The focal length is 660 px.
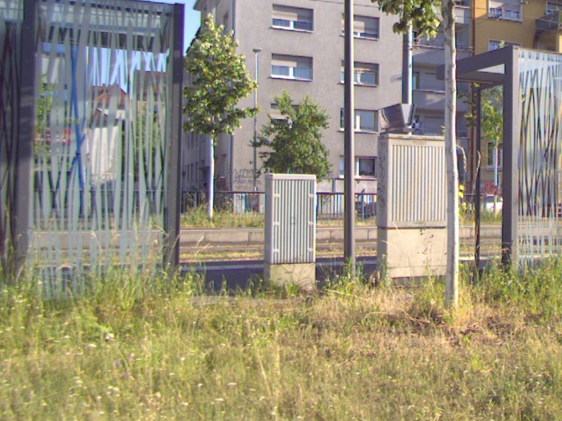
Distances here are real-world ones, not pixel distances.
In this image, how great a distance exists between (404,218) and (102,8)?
3504 mm

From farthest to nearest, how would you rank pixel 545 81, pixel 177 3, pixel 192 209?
pixel 192 209
pixel 545 81
pixel 177 3

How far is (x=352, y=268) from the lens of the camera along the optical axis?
8.03 m

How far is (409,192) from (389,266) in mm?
804

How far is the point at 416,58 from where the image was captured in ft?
134

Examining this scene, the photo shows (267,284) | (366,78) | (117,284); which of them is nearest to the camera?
(117,284)

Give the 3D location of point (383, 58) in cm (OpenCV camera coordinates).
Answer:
(632, -899, 3976)

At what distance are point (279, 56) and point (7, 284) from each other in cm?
3420

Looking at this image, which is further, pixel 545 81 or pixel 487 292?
pixel 545 81

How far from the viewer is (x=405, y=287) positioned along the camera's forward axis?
21.7 feet

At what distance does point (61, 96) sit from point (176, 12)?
1.22m

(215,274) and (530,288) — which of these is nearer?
(530,288)

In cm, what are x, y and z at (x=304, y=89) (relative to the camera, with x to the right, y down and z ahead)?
(129, -613, 3489)

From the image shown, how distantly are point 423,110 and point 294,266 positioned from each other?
3681 centimetres

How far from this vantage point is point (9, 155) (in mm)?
6213

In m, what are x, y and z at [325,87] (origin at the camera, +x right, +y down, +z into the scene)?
(2.65, -7.04, 39.01)

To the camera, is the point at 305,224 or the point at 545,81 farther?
the point at 545,81

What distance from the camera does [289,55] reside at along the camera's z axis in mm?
38613

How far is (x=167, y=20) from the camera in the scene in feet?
20.6

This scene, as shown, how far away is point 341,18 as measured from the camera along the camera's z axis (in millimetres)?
6823

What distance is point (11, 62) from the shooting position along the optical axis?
20.2 ft

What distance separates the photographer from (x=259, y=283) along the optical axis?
7.00 meters

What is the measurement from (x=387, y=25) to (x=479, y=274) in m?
2.61
